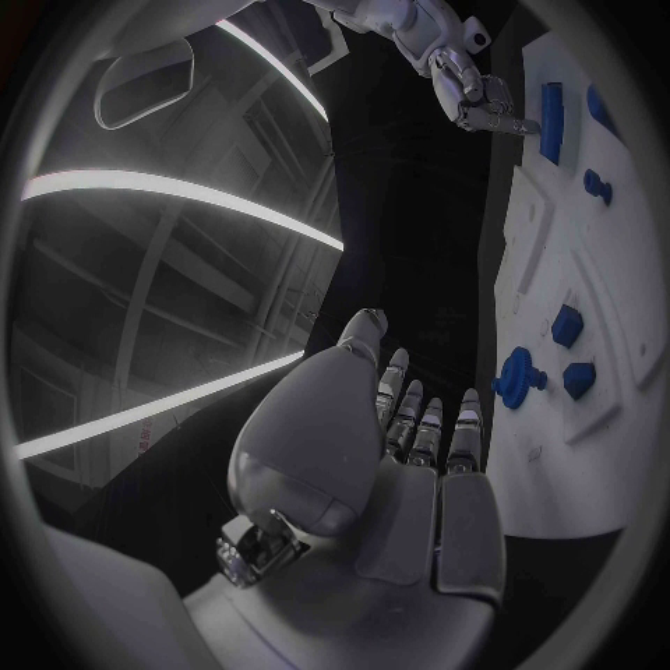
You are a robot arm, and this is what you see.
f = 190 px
What is the distance between the camera and the spot at [497, 387]?
Answer:
6.8 inches
Distance of the spot at [166, 284] from the lens?
Answer:
60.3 inches
How far is it from the spot at [166, 284] over to the spot at [497, 387]?
Answer:
97.2 inches
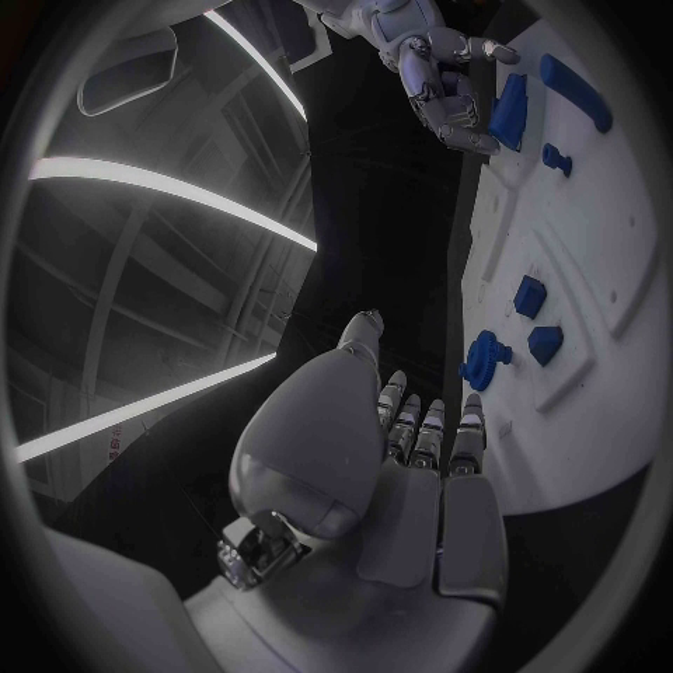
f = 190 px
What is the distance between the camera and the spot at [498, 261]?
Answer:
6.6 inches
Distance of the spot at [498, 356] from the lens?
Answer:
4.4 inches
How far is it from the spot at [498, 356] over to the spot at [178, 226]?
Answer:
96.6 inches
